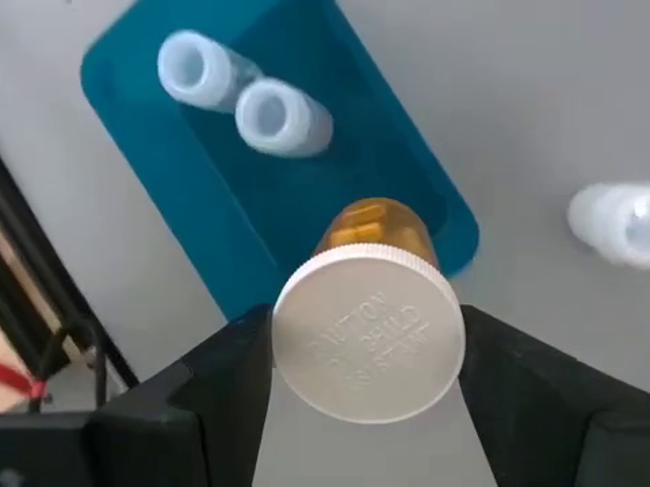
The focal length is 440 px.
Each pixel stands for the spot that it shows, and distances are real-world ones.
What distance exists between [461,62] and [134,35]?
17.2 centimetres

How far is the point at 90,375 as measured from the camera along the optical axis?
0.318m

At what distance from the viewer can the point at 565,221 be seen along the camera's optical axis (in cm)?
23.6

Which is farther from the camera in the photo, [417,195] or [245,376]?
[417,195]

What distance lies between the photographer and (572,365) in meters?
0.073

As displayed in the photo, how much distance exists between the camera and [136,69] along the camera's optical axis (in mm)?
241

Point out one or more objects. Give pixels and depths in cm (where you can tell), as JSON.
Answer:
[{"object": "blue bin", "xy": [280, 163]}, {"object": "white cap", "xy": [369, 338], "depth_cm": 8.4}]

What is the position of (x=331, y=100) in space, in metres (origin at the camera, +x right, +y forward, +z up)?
(0.003, 0.253, 0.082)

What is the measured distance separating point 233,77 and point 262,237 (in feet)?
0.322

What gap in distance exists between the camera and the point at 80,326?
314 millimetres

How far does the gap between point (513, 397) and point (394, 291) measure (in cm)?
2.8

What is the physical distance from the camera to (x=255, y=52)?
25.9cm

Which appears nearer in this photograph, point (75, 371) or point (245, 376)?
point (245, 376)

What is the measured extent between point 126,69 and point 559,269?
0.858ft

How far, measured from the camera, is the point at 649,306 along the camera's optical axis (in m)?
0.233

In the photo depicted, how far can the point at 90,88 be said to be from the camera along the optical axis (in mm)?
223

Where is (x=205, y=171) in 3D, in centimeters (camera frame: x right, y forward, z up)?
(-7.5, 27.4, 4.5)

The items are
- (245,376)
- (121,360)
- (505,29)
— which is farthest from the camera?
(121,360)
